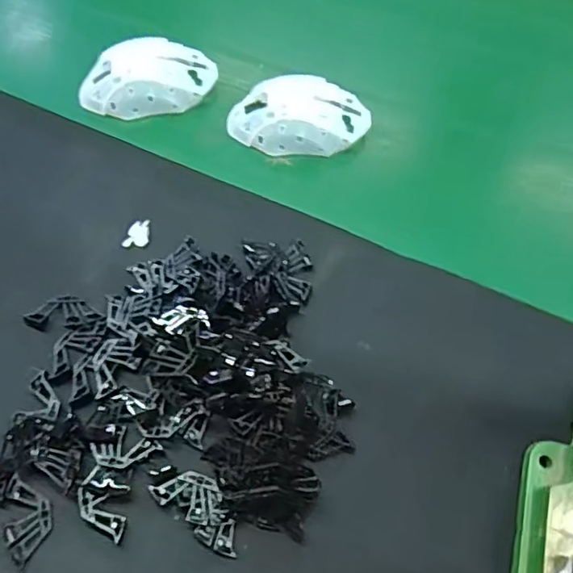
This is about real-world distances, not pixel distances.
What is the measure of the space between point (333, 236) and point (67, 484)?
240mm

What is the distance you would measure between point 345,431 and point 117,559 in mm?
154

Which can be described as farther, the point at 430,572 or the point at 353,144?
the point at 353,144

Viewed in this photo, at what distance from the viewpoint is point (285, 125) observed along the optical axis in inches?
17.63

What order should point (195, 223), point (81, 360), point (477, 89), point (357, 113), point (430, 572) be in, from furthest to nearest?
point (477, 89) > point (357, 113) > point (195, 223) > point (81, 360) > point (430, 572)

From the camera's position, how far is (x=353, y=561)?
31.9cm

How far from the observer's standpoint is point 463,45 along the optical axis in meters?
0.84

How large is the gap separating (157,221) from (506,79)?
642mm

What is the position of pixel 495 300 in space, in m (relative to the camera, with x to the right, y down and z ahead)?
(0.144, 0.010, 0.380)

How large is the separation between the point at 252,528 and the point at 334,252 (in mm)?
193

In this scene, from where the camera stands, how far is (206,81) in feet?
1.58

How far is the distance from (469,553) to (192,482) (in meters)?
0.17

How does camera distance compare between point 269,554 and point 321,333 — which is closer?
point 269,554

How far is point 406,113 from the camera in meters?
0.94

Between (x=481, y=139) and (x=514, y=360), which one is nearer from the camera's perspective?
(x=514, y=360)

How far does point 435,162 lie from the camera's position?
0.94 m

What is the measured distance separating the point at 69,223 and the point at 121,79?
0.13m

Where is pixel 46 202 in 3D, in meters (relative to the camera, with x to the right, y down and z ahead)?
(-0.185, -0.065, 0.427)

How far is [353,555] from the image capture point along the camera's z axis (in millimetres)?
320

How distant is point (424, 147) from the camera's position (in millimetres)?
943

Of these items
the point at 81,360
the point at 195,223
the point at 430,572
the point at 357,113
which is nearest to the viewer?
the point at 430,572

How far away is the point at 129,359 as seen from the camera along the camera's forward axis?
0.36m

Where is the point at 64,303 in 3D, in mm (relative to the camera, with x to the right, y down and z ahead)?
(-153, 12, 383)
